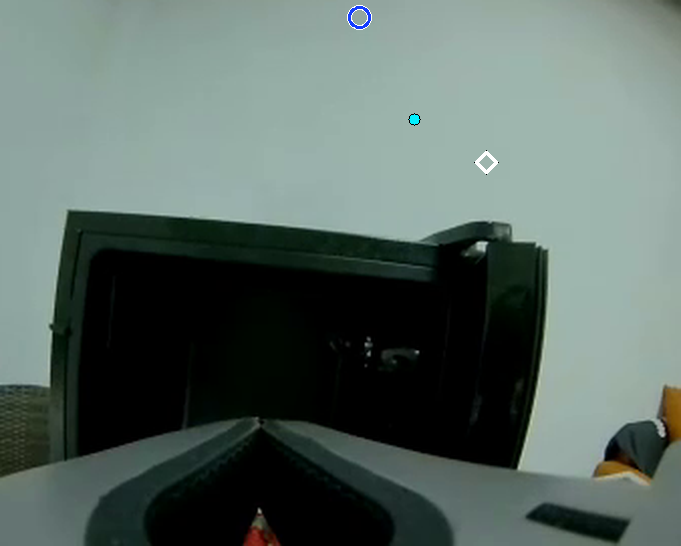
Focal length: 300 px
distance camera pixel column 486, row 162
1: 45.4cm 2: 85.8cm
2
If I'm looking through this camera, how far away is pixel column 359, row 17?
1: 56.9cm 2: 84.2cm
2
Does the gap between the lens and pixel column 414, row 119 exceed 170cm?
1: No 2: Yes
1
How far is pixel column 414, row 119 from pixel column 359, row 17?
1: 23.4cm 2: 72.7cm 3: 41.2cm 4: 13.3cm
3
